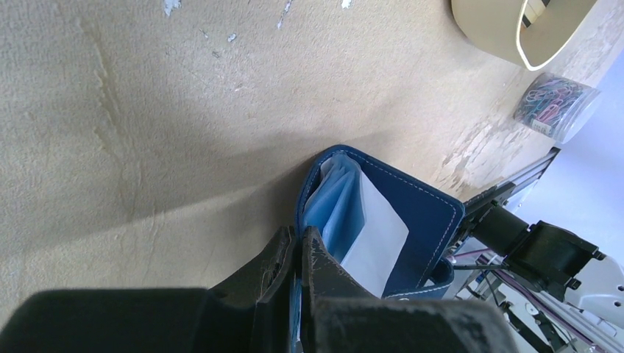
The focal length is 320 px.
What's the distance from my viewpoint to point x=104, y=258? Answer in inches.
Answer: Approximately 5.2 inches.
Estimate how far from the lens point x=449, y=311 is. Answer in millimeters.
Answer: 32 millimeters, roughly.
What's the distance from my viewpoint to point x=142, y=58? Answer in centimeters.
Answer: The camera is 9.8 centimeters from point x=142, y=58.
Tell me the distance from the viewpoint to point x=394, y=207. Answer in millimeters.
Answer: That's 175 millimeters.
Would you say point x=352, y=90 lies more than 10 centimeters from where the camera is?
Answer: Yes.
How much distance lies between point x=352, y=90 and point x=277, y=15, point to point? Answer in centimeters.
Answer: 6.1 centimeters or so.
